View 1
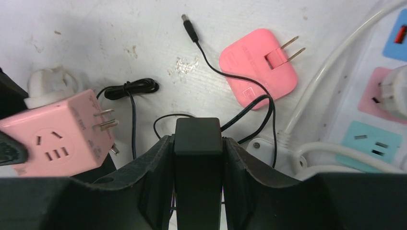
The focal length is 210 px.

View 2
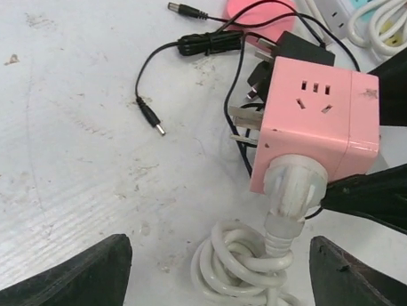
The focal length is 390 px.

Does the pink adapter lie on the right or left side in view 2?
right
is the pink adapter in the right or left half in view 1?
left
